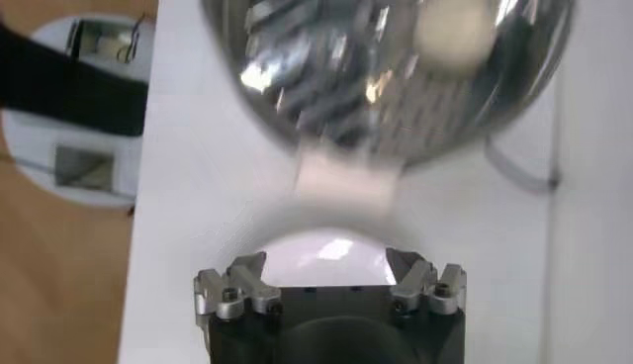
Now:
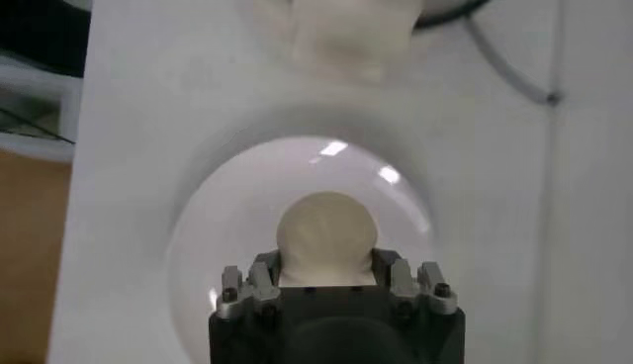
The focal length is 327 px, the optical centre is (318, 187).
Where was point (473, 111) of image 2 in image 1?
[473, 198]
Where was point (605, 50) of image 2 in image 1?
[605, 135]
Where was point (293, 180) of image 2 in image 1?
[306, 268]
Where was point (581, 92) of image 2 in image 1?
[581, 176]
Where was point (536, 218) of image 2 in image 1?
[538, 298]
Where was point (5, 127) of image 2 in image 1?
[67, 182]
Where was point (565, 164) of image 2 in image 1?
[567, 246]
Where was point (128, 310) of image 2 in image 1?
out of view
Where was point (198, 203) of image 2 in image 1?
hidden
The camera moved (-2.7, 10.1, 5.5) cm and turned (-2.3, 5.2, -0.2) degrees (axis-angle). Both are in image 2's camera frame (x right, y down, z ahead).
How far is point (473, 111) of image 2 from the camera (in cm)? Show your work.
Match in image 1: (473, 198)
Lens distortion: small
Without the rotation = (473, 198) rotated by (2.3, -5.2, 0.2) degrees = (438, 185)
Parallax in y = 185 - 111 = 74 px
Pixels from centre = 185 - 187 = -2 px
Depth = (focal length * move down - pixels from centre * move ahead) / parallax = (327 * 10.1 - (-2) * 5.5) / 74 = (3302.7 - (-11)) / 74 = 3313.7 / 74 = 44.8 cm
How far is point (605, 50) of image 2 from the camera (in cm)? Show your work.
Match in image 1: (605, 135)
Lens distortion: small
Without the rotation = (605, 135) rotated by (2.3, -5.2, 0.2) degrees = (558, 126)
Parallax in y = 126 - 50 = 76 px
Pixels from centre = 126 - 187 = -61 px
Depth = (focal length * move down - pixels from centre * move ahead) / parallax = (327 * 10.1 - (-61) * 5.5) / 76 = (3302.7 - (-335.5)) / 76 = 3638.2 / 76 = 47.9 cm
